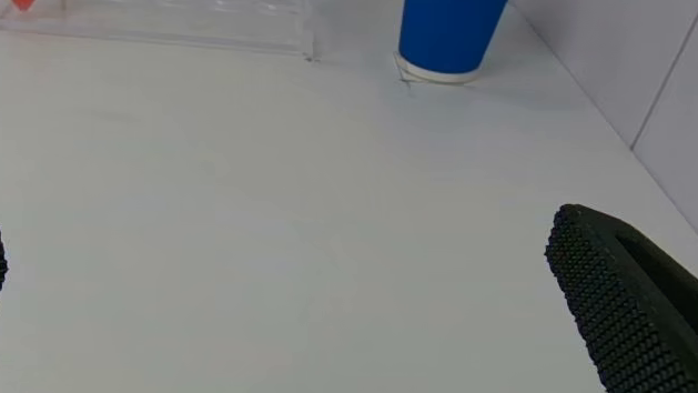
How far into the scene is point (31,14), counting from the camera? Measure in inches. 19.8 inches.
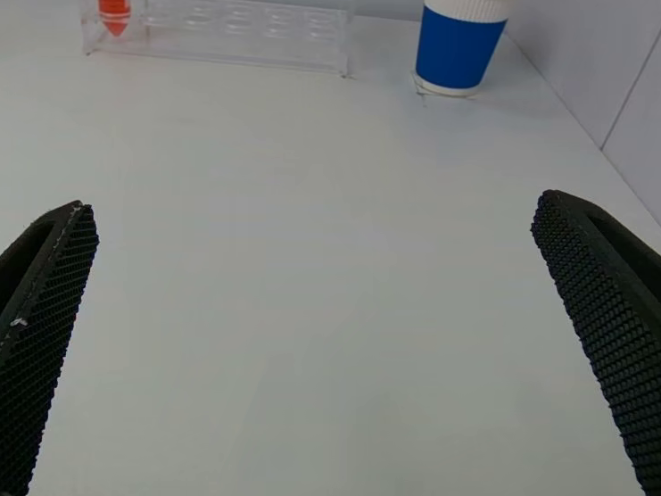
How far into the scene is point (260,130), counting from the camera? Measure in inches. 16.9 inches.
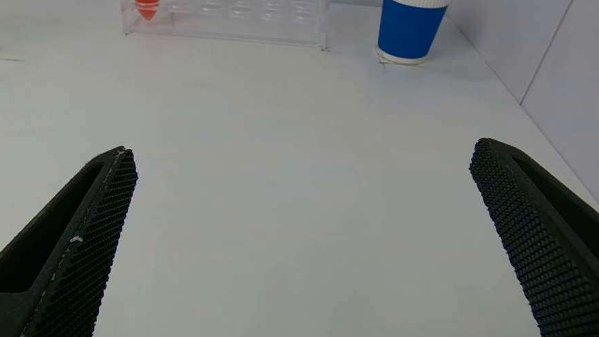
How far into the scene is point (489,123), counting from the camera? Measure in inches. 17.2 inches.
